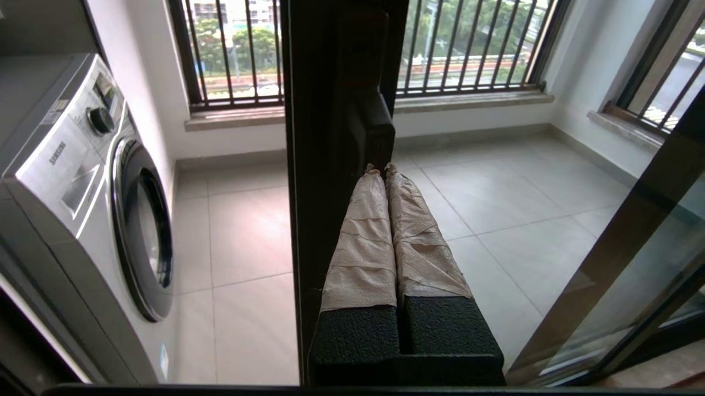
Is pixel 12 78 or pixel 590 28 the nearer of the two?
pixel 12 78

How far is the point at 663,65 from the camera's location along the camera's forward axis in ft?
6.565

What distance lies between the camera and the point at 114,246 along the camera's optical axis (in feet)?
2.389

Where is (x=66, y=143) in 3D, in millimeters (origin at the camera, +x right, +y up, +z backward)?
(-514, 107, -631)

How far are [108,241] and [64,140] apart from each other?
0.669 feet

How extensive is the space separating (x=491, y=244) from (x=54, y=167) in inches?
66.46

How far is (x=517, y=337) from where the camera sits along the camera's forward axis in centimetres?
140.1

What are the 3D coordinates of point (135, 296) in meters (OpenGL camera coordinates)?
(-0.484, -0.208, -0.787)

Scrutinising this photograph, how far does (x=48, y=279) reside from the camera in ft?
2.002

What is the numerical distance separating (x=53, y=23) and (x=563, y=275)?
2044 millimetres

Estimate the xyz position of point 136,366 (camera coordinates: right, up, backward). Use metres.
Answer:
(-0.510, -0.384, -0.831)

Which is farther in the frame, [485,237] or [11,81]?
[485,237]

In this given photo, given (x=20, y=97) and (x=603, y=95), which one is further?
(x=603, y=95)

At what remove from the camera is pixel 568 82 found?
95.40 inches

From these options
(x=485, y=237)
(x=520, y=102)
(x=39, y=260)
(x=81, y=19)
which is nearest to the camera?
(x=39, y=260)

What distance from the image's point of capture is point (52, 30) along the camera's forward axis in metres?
0.895

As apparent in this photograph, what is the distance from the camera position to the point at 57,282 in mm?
620

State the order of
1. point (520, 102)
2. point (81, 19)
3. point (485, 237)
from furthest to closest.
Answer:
point (520, 102) > point (485, 237) > point (81, 19)

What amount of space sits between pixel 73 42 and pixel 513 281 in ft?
5.861

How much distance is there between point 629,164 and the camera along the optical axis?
7.116ft

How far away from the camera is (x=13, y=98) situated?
0.682 metres

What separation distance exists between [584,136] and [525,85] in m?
0.556

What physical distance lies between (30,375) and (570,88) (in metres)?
2.890
